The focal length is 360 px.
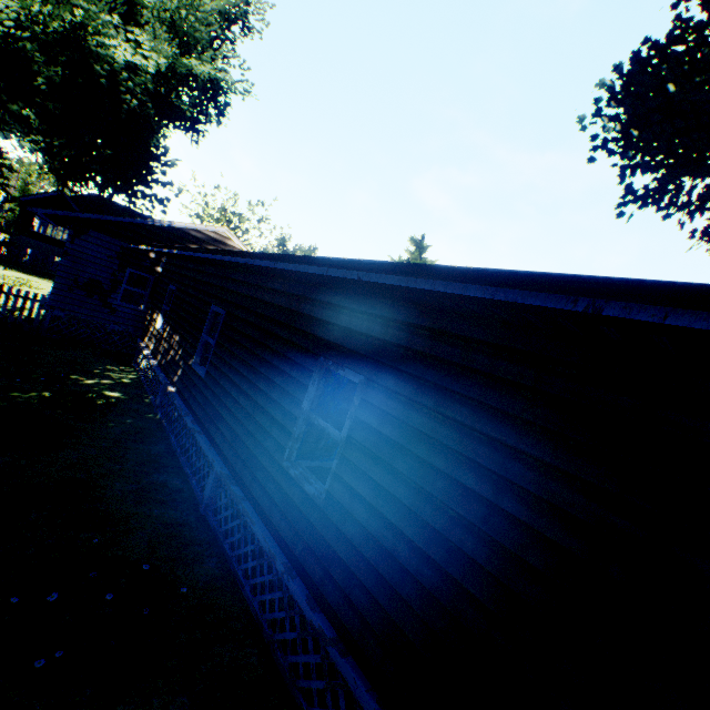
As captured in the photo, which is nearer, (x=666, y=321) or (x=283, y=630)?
(x=666, y=321)

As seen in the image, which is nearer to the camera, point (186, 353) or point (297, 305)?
point (297, 305)

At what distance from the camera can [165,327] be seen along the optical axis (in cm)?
1153

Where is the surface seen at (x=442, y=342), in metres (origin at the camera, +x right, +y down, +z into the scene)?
(0.84, -0.12, 3.44)

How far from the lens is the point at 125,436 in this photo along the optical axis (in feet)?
27.2

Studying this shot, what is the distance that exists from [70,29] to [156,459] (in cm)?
2395

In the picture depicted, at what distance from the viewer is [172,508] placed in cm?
634

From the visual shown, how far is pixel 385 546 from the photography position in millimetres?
3387

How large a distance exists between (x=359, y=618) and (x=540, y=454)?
238 centimetres

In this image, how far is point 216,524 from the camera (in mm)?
6164

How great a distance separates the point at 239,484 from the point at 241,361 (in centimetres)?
222

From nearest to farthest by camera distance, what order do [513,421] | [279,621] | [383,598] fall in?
1. [513,421]
2. [383,598]
3. [279,621]

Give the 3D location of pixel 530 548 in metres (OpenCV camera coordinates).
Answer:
(1.23, 1.36, 2.49)

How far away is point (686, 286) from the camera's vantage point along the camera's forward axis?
3.82 feet

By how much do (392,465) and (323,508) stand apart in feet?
3.84

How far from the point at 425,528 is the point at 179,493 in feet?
18.4

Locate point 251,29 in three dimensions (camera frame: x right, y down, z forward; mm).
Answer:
(-8149, -25581, 27891)

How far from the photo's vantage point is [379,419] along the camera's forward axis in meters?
3.80

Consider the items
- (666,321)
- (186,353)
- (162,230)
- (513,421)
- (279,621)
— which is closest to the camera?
(666,321)

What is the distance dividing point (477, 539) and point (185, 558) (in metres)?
4.61

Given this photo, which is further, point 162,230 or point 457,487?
point 162,230

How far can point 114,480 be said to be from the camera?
21.5 feet

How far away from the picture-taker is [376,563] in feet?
11.2
